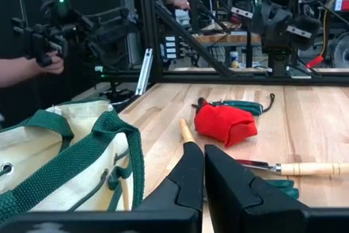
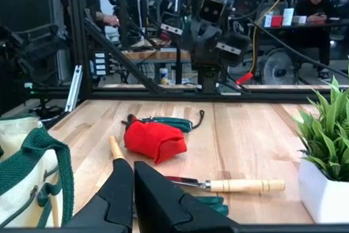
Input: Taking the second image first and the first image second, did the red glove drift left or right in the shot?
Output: right
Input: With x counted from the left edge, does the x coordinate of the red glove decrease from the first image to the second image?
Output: yes
